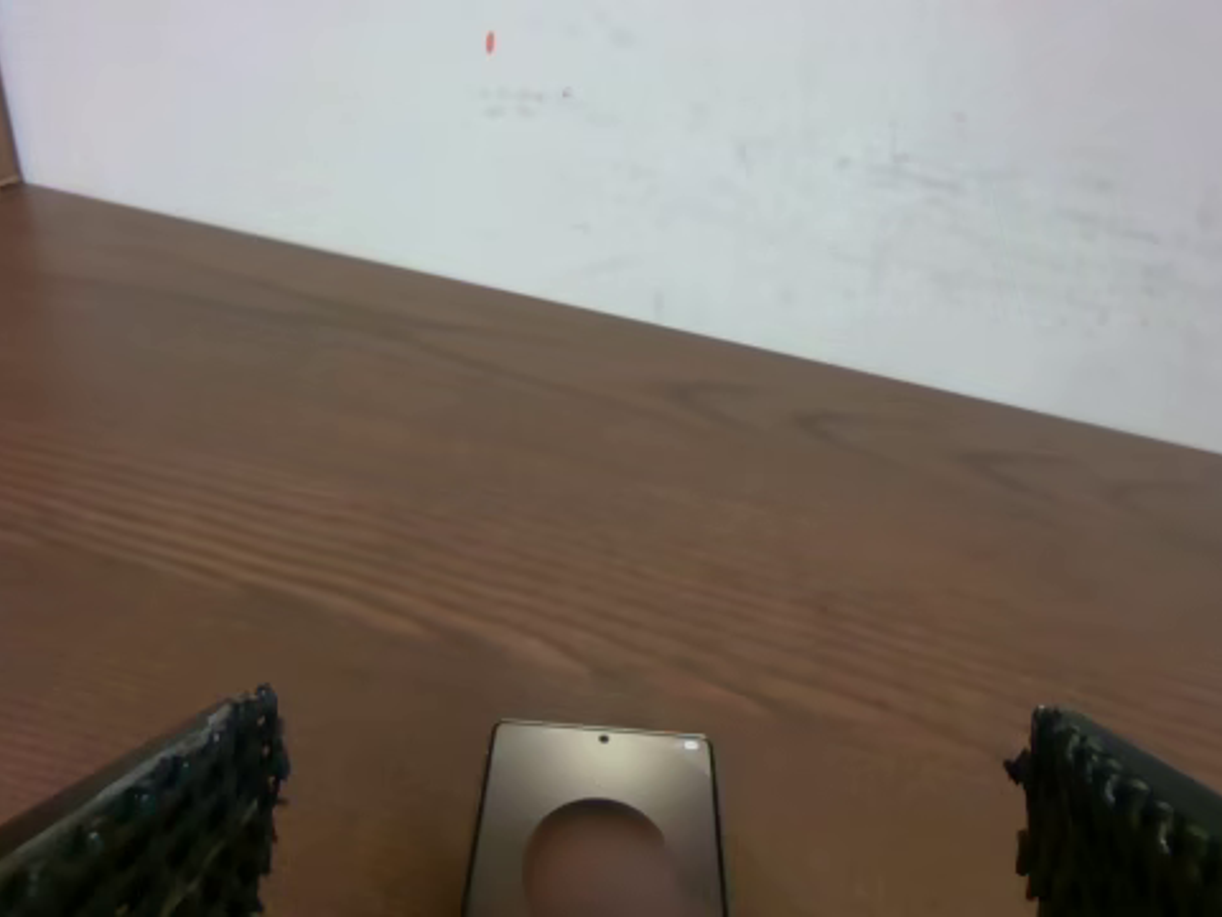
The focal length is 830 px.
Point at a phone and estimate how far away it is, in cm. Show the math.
Location: (599, 806)
Endpoints: (477, 818), (719, 818)
Size in pixels = 719 - 477 = 242 px
Real size: about 7.9 cm
Distance = focal length * real size / size in pixels = 830 * 7.9 / 242 = 27.1 cm
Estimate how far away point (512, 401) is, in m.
0.48
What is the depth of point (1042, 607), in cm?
41.2
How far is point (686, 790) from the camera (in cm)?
27.9
